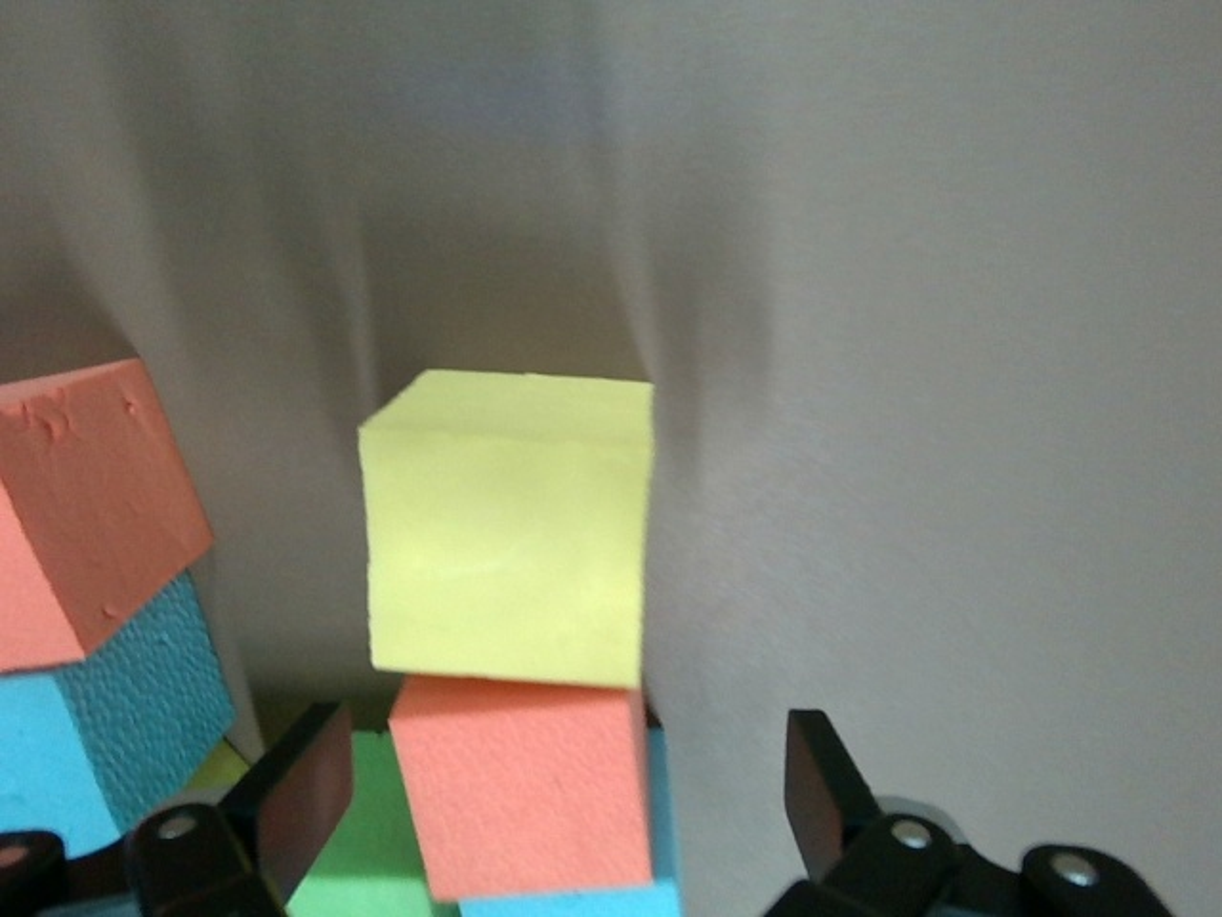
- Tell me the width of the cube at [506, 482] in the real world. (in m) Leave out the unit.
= 0.06
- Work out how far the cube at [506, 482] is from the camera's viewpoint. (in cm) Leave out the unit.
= 16
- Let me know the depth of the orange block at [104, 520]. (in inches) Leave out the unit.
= 7
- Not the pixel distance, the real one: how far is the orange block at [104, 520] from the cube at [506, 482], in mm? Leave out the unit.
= 111
